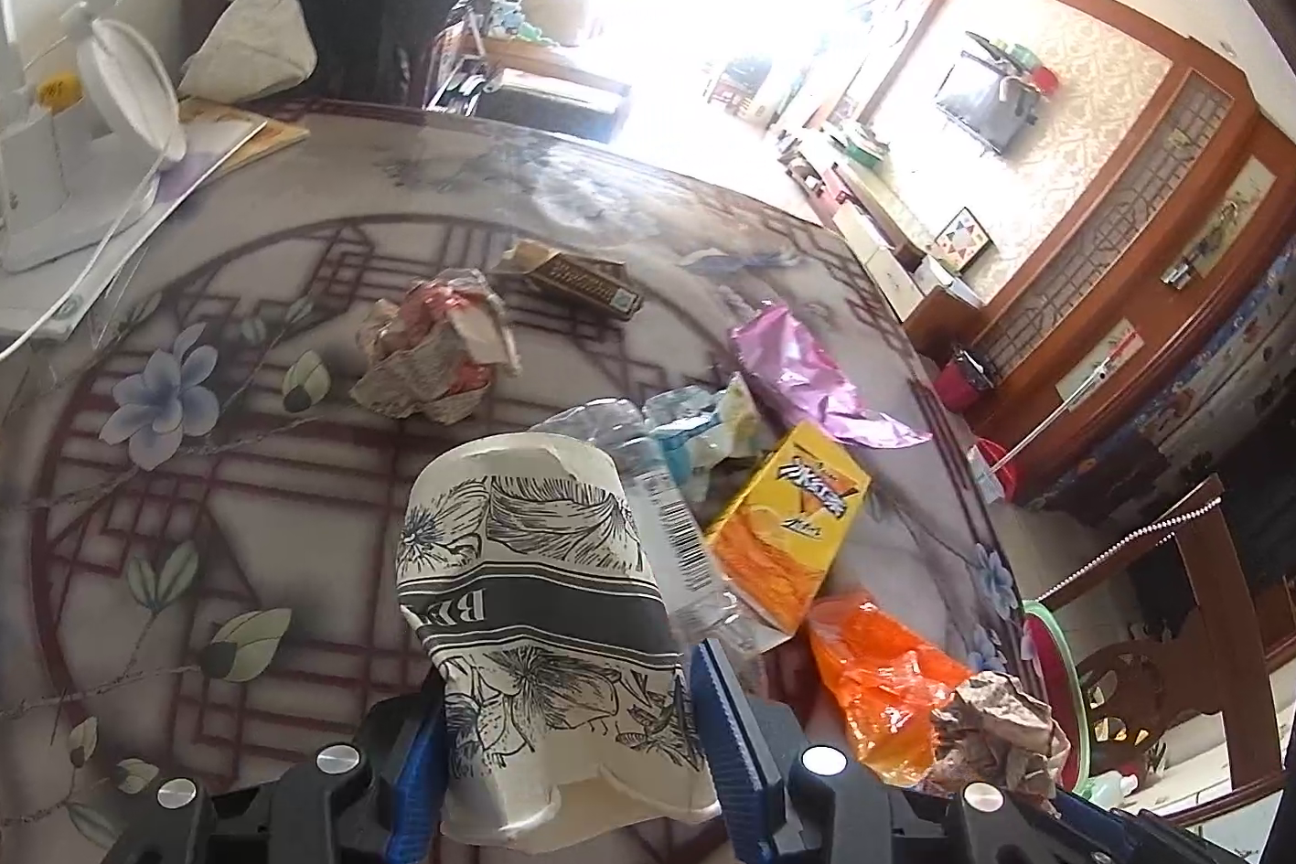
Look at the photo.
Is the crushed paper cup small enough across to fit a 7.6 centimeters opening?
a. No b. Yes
b.
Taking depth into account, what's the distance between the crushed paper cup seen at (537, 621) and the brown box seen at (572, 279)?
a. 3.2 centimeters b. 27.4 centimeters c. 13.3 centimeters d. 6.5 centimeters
b.
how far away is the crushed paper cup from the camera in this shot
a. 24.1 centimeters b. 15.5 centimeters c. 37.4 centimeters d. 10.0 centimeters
d.
